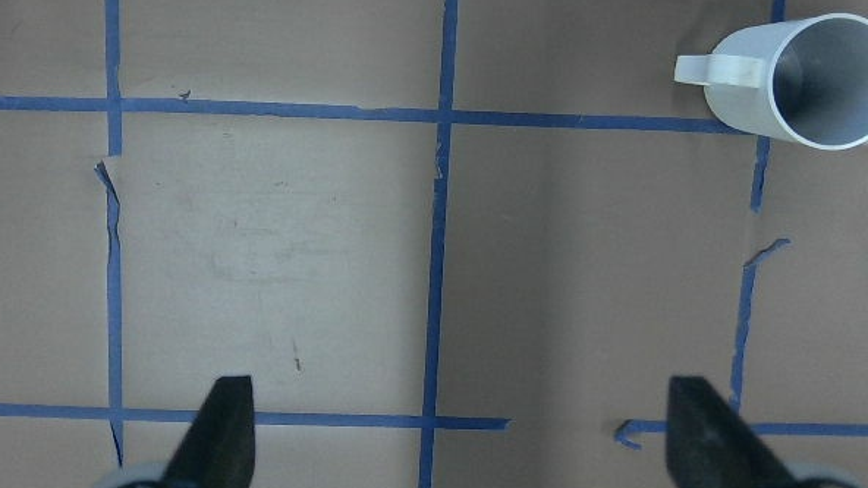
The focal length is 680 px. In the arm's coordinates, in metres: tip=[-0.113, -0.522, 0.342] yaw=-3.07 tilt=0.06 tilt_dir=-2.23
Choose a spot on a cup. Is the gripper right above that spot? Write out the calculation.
Cup: pixel (795, 82)
Spot straight below the gripper: (406, 193)
Gap right in the image: about 0.287 m
Gap up in the image: about 0.076 m
Image right, in the arm's axes = (cos(yaw), sin(yaw)) = (cos(-3.07), sin(-3.07)) = (-0.997, -0.072)
Image up, in the arm's axes = (-sin(yaw), cos(yaw)) = (0.072, -0.997)
Move = gap right * image right + gap up * image up = 0.287 * (-0.997, -0.072) + 0.076 * (0.072, -0.997) = (-0.281, -0.096) m
Target = tip + move = (-0.113, -0.522) + (-0.281, -0.096) = (-0.394, -0.618) m
Distance to move = sqrt((-0.281)^2 + (-0.096)^2) = 0.297 m
Lined up (within 0.02 m)? 0.297 >= 0.02, so no
